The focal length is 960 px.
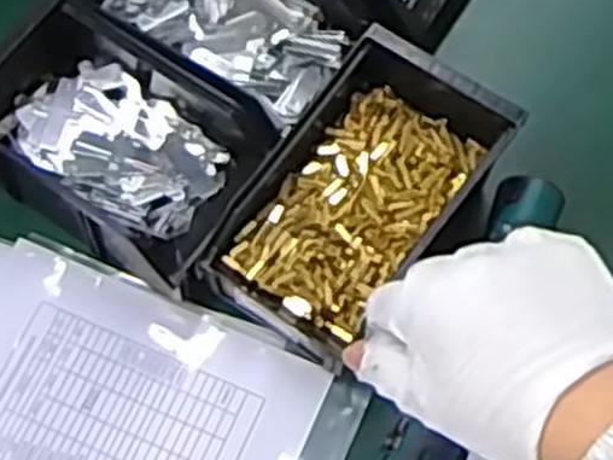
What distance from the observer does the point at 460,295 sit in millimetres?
379

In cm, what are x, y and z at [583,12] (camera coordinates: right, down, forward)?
(19.2, -15.0, 69.2)

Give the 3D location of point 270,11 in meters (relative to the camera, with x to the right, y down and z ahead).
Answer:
(-0.023, -0.138, 0.621)

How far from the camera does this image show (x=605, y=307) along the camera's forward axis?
1.240 ft

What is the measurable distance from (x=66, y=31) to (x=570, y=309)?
365mm

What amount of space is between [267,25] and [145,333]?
0.209 m

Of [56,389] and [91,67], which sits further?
[91,67]

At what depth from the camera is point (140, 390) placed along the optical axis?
0.552 meters

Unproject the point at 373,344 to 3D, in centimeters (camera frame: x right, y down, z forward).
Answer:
(2.9, 5.0, 41.6)

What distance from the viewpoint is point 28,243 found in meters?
0.587

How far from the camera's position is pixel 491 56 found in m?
0.666

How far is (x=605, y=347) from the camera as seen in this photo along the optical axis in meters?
0.363

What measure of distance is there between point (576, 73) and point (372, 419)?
289 millimetres

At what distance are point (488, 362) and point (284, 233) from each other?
0.210 meters

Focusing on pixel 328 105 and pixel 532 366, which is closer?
pixel 532 366

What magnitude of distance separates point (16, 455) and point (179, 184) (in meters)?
0.186

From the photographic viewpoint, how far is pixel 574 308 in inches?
14.71

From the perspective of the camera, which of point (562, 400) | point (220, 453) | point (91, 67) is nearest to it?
point (562, 400)

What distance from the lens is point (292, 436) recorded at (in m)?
0.542

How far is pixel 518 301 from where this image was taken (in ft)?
1.218

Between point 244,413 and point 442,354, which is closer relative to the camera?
point 442,354

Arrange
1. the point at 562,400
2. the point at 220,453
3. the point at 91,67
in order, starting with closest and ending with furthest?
the point at 562,400 < the point at 220,453 < the point at 91,67
